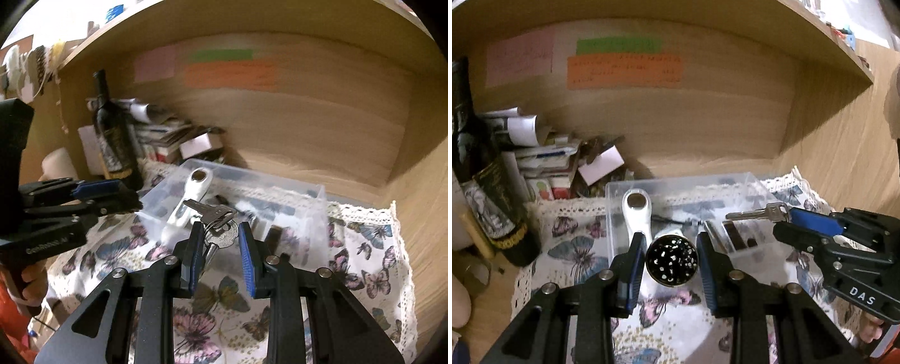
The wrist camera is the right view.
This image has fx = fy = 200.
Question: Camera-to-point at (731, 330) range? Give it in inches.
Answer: 6.9 inches

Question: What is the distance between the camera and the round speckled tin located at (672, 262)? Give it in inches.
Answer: 4.3 inches

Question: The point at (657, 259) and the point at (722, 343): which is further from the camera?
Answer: The point at (722, 343)

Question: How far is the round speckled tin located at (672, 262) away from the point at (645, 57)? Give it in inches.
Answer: 12.7 inches

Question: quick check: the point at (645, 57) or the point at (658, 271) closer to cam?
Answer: The point at (658, 271)

